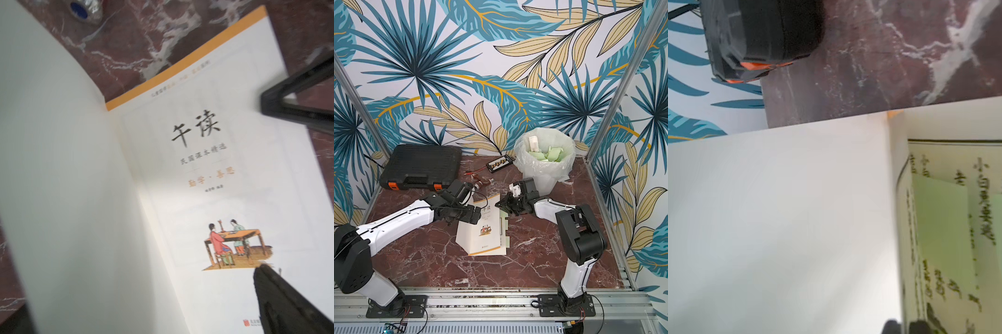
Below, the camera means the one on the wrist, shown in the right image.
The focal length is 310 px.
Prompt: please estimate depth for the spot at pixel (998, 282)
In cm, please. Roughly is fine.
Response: 14

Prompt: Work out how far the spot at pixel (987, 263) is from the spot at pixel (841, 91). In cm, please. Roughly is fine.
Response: 19

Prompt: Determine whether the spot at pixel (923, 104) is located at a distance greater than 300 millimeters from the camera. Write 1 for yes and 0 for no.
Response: 0

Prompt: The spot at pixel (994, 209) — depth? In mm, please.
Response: 135

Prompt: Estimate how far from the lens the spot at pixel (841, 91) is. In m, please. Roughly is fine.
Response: 0.29

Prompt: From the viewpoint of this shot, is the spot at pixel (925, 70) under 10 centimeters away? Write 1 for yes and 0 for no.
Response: 0

